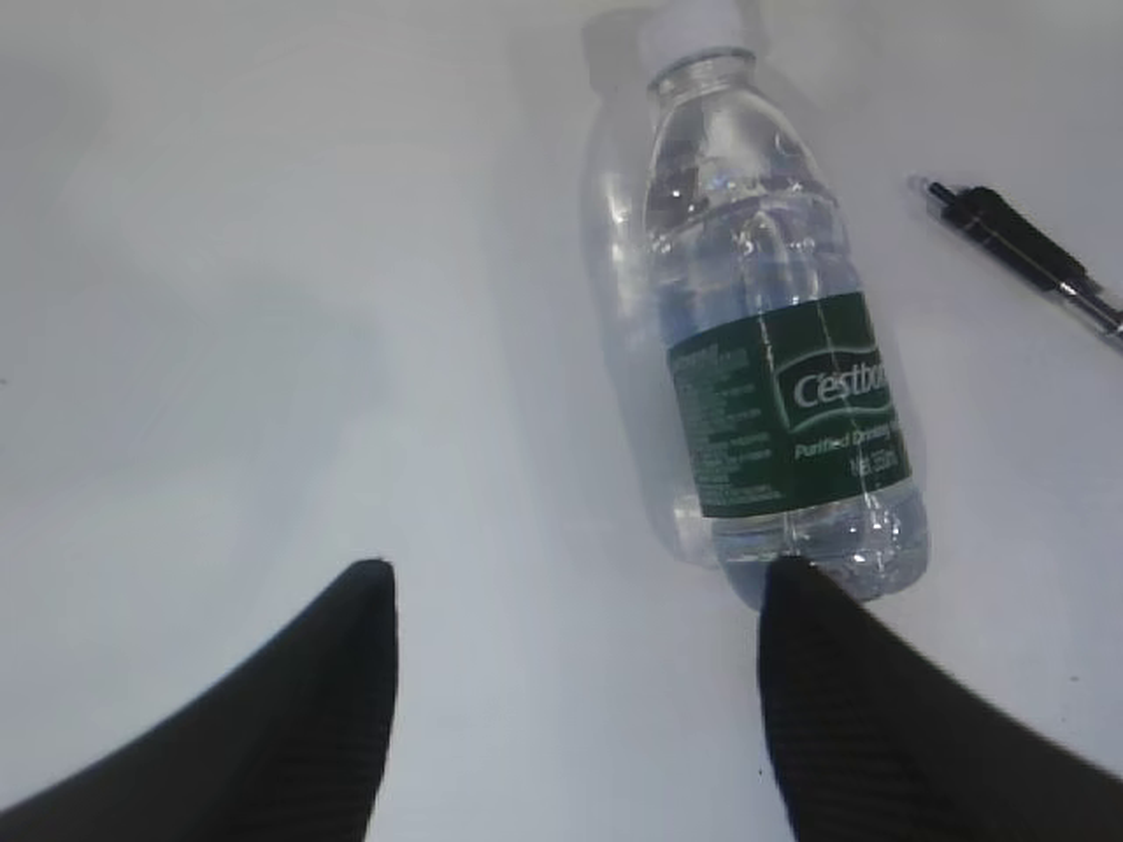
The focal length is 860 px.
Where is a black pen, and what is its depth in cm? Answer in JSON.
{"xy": [976, 211], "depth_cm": 28.3}
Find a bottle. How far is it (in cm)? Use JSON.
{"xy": [774, 358], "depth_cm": 23.1}
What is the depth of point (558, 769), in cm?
28.5
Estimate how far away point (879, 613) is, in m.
0.287
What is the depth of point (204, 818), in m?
0.064
